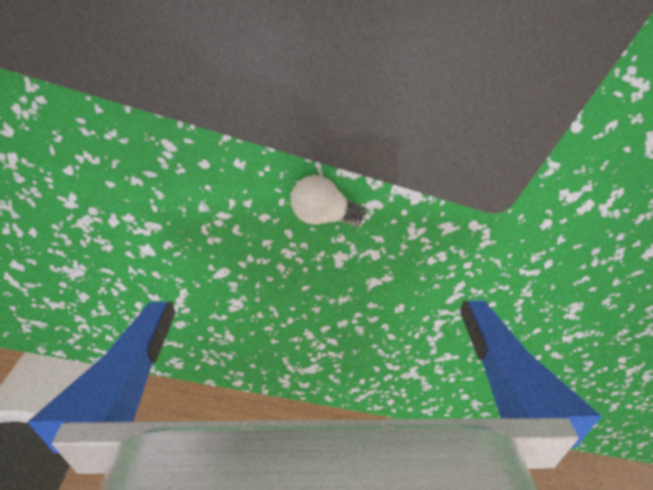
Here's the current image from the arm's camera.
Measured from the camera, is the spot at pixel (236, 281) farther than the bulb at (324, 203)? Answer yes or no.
yes
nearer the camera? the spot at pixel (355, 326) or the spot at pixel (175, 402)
spot at pixel (355, 326)
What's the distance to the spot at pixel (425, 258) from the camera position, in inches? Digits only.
9.2
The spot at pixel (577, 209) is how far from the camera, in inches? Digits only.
8.4
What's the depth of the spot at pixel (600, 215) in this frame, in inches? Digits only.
8.5
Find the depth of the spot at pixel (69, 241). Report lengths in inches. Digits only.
8.8
